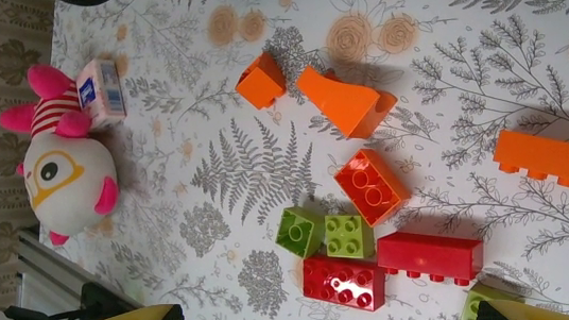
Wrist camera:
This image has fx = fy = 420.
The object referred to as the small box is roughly three inches long.
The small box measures two inches across.
